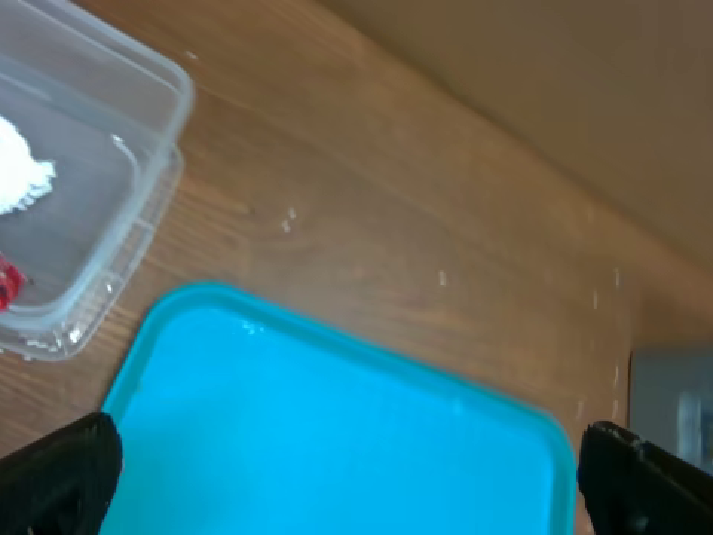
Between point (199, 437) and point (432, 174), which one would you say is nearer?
point (199, 437)

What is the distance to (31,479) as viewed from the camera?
0.069 m

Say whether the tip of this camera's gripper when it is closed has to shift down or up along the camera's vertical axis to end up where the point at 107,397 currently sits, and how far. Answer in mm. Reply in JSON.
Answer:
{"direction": "down", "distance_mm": 55}

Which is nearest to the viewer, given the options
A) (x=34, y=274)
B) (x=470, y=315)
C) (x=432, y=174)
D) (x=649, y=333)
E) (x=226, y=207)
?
(x=34, y=274)

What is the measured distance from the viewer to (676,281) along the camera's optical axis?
0.648 meters

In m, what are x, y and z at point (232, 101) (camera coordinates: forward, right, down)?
(0.438, -0.113, -0.151)

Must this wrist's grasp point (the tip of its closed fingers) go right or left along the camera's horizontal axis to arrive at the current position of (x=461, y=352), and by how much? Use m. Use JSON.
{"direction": "right", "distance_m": 0.102}

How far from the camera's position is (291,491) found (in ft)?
1.177

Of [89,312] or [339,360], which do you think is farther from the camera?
[339,360]

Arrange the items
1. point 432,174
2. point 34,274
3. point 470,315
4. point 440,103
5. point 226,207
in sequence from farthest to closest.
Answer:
point 440,103
point 432,174
point 470,315
point 226,207
point 34,274

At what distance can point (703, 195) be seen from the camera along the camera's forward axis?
1.851 feet

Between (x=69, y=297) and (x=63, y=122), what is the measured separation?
13.8 cm

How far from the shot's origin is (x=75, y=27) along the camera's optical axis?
0.290 m

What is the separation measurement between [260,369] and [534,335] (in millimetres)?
295

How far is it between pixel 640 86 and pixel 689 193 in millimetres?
173

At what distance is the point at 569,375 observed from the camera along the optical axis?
1.691ft

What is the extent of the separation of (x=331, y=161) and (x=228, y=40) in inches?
5.89

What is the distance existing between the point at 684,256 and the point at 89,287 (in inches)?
28.22

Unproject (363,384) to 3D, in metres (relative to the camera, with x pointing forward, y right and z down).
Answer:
(0.409, 0.006, 0.099)

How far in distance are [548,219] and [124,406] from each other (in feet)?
1.590

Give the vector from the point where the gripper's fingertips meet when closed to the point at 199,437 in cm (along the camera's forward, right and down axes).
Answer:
(24.8, -11.0, 8.8)

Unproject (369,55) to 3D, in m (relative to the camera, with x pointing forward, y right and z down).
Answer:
(0.526, 0.014, -0.231)

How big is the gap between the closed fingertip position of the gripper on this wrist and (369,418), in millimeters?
321

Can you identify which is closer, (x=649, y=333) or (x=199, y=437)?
(x=199, y=437)

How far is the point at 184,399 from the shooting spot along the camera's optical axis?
1.135 ft

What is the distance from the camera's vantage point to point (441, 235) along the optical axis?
1.627ft

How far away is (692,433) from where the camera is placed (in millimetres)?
470
